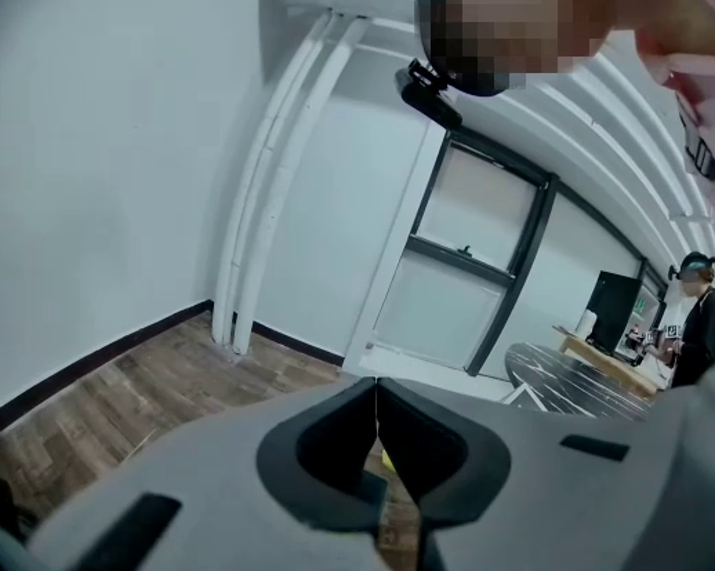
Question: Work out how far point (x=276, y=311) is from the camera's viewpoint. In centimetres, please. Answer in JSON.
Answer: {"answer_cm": 126.4}

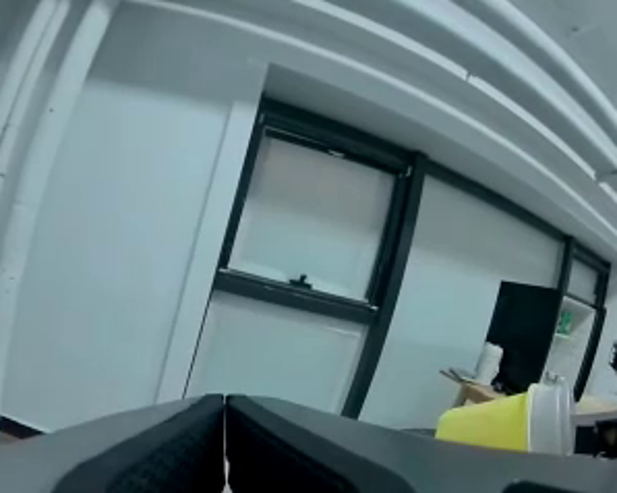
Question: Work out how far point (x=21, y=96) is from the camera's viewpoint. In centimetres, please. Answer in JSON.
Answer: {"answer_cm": 65.1}

